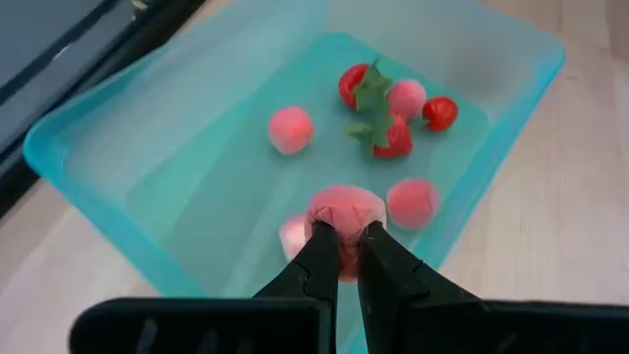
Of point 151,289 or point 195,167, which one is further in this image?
point 195,167

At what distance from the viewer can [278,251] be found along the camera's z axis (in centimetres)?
19.7

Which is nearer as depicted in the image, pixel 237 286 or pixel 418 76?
pixel 237 286

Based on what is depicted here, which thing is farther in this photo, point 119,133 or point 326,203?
point 119,133

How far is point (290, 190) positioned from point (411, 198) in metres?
0.079

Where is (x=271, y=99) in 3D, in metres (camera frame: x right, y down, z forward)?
(-0.037, -0.065, 0.256)

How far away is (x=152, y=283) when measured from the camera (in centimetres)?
18.4

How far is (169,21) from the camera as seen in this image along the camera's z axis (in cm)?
28.7

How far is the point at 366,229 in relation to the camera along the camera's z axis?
9.4 cm

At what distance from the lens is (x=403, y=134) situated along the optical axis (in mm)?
215

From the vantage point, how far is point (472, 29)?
313 millimetres

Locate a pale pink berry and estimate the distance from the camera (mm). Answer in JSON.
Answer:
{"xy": [343, 208], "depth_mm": 104}

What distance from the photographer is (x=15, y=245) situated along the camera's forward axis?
190 mm

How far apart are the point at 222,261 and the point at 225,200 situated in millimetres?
41

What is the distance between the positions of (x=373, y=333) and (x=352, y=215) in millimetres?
37

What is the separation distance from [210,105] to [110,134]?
0.075m

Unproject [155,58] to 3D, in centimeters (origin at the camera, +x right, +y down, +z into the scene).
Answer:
(-13.8, -10.4, 26.9)

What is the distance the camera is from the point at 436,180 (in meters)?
0.227
